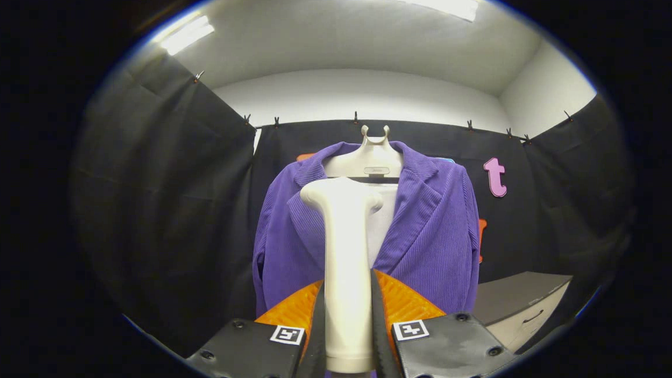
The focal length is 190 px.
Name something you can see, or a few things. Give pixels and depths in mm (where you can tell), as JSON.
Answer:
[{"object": "pale hanger", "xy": [369, 156]}, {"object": "drawer", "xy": [525, 315]}, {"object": "purple corduroy jacket", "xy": [432, 233], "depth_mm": 263}, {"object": "cream garment steamer", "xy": [345, 262], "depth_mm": 121}]

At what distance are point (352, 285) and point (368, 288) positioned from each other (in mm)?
11

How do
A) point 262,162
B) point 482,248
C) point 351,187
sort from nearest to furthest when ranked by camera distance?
1. point 351,187
2. point 482,248
3. point 262,162

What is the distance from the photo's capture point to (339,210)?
16.1 cm

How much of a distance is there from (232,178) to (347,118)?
2.630 ft

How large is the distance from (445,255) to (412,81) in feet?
6.977

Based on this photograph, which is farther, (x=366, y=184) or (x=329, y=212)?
(x=366, y=184)

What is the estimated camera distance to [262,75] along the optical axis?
193.5cm

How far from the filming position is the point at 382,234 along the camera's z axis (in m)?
0.283

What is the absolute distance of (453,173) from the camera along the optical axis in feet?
1.040

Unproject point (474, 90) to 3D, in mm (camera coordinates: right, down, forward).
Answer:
(1628, -1424, 1541)

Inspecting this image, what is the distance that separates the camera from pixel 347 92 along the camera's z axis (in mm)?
1634

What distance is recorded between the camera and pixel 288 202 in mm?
309

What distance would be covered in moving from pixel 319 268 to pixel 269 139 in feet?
3.670

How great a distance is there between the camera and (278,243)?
0.295 m

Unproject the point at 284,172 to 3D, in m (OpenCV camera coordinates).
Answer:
(-0.106, -0.039, 0.380)

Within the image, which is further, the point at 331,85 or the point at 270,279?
the point at 331,85

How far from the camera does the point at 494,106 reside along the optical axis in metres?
1.441
